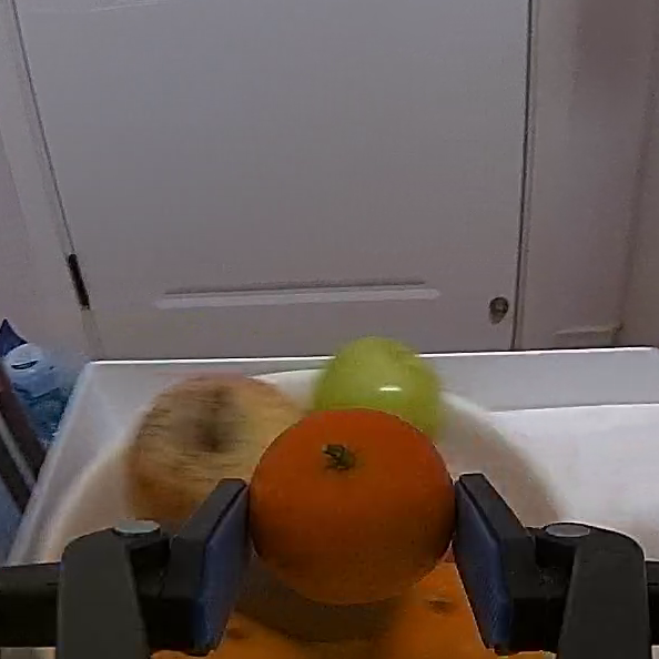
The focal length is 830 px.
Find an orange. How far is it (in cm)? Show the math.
Position in the image: (351, 494)
Opposite edges: (351, 409), (351, 604)
Span in pixels = 604 - 409 = 195 px
Physical span: about 3.4 cm
Depth = focal length * physical span / span in pixels = 830 * 3.4 / 195 = 14.5 cm
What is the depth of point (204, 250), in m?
1.354
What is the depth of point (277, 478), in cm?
13.6
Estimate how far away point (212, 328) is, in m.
1.452
